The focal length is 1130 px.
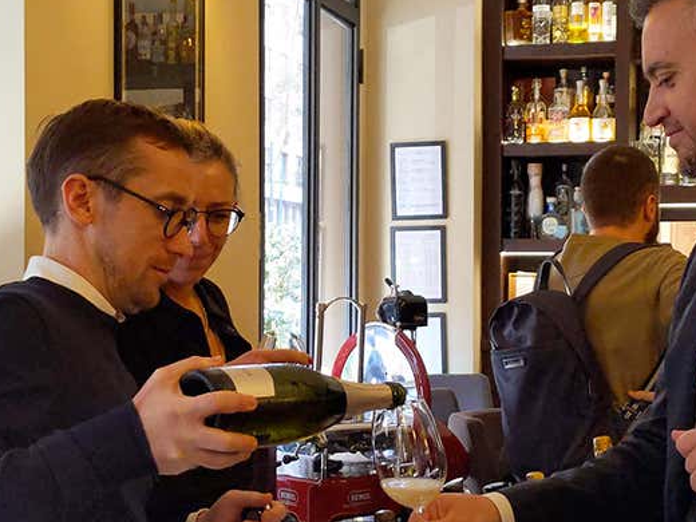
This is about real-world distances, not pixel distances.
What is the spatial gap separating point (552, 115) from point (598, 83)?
275 millimetres

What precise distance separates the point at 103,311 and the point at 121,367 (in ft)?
0.26

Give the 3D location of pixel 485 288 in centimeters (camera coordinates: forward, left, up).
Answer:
(553, -67, -13)

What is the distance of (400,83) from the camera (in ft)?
17.9

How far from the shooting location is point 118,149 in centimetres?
150

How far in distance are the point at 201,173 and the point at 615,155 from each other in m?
1.32

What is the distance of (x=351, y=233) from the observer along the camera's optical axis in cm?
546

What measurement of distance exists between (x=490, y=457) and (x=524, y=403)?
2.76 ft

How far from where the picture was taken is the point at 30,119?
2550 mm

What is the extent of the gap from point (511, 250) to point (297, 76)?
1429mm

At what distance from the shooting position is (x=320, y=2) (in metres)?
4.96

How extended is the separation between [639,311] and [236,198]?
112 centimetres

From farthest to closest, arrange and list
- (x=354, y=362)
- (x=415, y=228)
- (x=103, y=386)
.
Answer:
(x=415, y=228)
(x=354, y=362)
(x=103, y=386)

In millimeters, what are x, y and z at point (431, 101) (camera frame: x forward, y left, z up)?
(5413, -400, 765)

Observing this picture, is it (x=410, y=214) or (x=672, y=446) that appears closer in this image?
(x=672, y=446)

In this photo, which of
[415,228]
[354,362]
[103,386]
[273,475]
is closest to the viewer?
[103,386]

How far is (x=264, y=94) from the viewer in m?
4.28

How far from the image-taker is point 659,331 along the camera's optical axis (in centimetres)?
290

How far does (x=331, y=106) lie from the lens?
5301 mm

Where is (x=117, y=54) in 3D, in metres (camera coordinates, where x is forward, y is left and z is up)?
(2.93, 0.59, 0.53)

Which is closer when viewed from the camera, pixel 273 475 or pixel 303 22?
pixel 273 475

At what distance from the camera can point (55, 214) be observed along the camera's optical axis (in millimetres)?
1493
